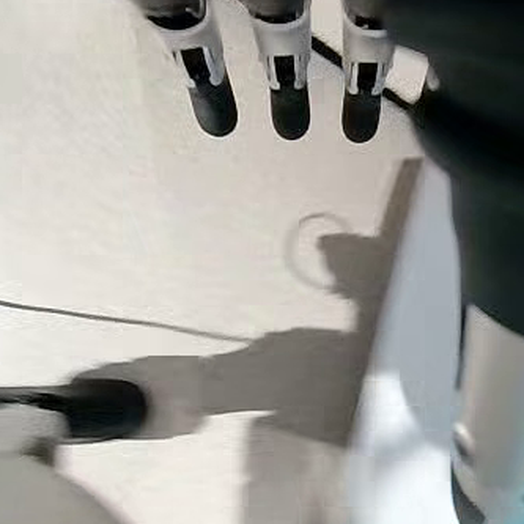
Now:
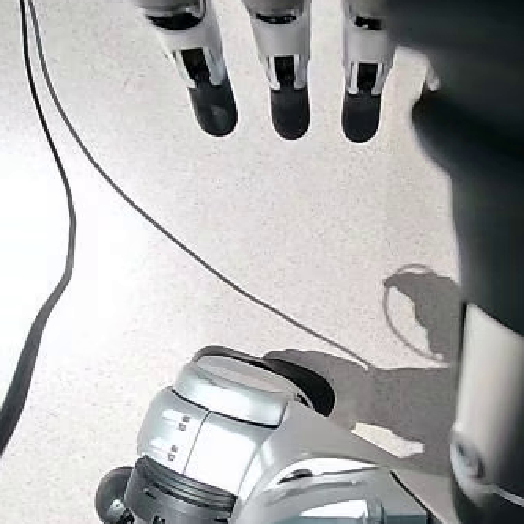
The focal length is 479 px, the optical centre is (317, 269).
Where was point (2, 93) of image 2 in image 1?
out of view
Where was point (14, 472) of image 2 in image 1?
out of view
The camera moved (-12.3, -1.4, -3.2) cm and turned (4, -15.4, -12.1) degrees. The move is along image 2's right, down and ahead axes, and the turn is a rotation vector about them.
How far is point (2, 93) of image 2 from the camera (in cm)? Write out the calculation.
Same point in image 1: out of view, so can't triangulate
Depth: about 59.9 cm
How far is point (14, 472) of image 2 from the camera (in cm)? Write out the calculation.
Same point in image 1: out of view, so can't triangulate
Depth: about 56.6 cm
